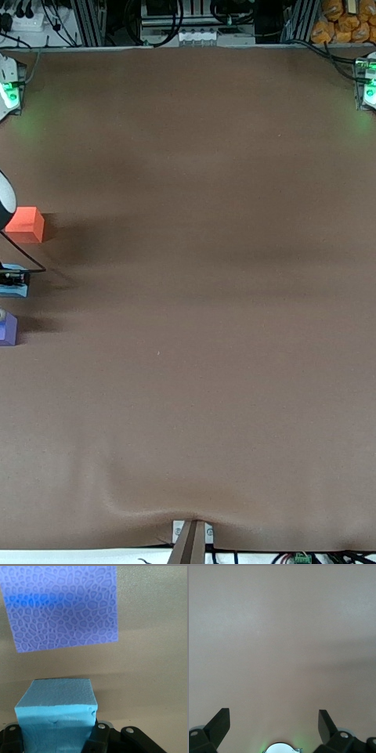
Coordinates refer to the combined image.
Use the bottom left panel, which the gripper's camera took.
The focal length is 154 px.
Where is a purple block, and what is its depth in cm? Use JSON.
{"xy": [59, 606], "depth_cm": 12.3}
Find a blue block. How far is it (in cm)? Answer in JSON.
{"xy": [56, 713], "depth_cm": 10.9}
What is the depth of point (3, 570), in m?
0.113
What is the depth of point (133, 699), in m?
0.170
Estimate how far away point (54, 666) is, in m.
0.157
